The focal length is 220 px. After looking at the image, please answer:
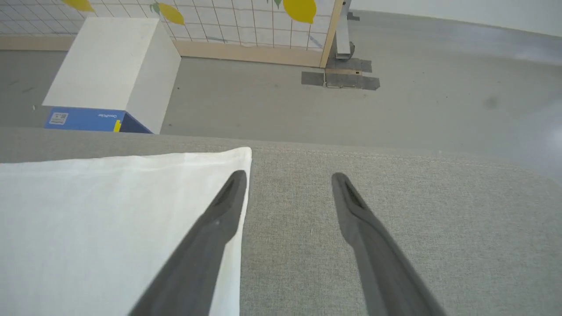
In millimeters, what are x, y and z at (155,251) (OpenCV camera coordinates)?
(-109, 82, 184)

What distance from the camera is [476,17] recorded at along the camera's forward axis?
681mm

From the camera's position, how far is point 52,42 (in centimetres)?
68.0

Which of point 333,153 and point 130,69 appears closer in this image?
point 333,153

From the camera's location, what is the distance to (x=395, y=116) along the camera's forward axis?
0.651 meters

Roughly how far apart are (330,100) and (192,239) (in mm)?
656

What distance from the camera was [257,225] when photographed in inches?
7.74

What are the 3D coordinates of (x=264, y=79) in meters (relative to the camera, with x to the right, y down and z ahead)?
(-0.052, -0.250, 0.691)

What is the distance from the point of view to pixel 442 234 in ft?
0.658

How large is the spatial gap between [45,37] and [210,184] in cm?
94.3

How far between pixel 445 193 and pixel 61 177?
1.289 feet

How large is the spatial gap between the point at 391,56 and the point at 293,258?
787mm

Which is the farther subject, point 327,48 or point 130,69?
point 327,48

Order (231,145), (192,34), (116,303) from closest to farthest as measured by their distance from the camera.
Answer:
(116,303)
(231,145)
(192,34)

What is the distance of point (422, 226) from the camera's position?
203mm

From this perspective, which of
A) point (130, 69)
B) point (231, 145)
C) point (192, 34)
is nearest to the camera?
point (231, 145)

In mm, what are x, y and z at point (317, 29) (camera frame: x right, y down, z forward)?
(98, -344, 570)

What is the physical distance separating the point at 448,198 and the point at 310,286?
0.544ft

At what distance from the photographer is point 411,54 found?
2.404 ft

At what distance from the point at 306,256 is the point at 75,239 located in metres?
0.208

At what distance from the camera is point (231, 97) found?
669 millimetres

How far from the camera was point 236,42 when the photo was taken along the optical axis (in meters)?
0.638
